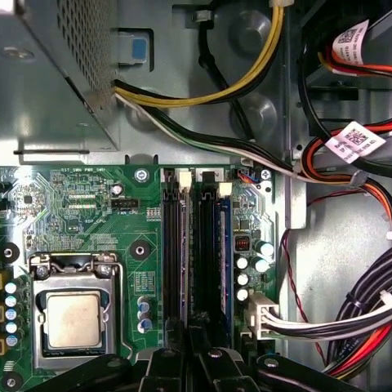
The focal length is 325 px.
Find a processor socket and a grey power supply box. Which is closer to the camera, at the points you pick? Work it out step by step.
Processor socket: at (73, 314), depth ≈ 18.2 cm
Grey power supply box: at (5, 73), depth ≈ 6.8 cm
Depths: 6.8 < 18.2
Closer: grey power supply box
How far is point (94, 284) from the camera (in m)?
0.183
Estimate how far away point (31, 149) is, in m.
0.187
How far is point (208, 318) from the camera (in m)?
0.175
